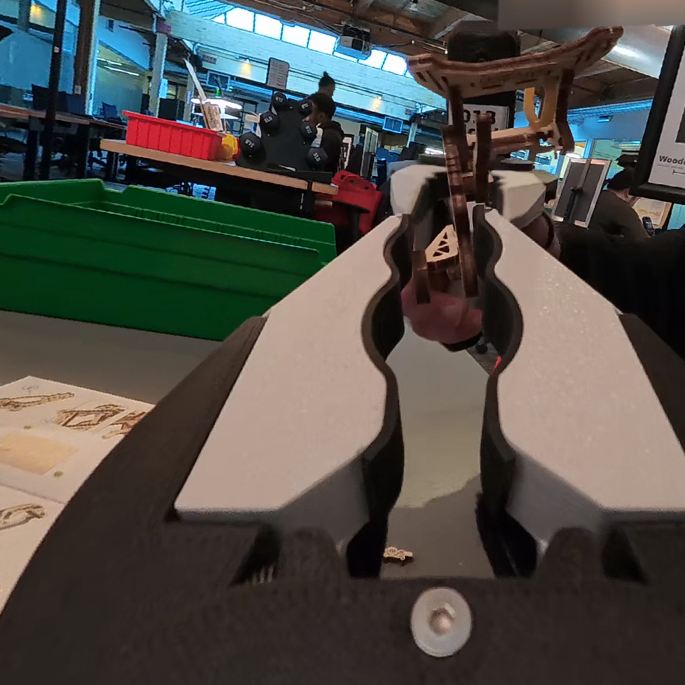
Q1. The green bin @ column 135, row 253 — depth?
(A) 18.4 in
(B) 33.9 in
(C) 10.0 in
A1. (A)

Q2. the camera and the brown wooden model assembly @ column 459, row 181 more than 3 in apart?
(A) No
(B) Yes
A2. (B)

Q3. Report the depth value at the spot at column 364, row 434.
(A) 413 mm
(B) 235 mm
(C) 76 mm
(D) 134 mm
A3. (C)

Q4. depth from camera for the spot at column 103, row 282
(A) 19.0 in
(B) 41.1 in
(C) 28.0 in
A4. (A)

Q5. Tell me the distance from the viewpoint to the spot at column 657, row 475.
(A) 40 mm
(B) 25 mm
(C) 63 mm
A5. (C)

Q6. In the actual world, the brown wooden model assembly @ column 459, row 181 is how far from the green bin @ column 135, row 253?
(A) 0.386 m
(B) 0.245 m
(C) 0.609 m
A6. (A)

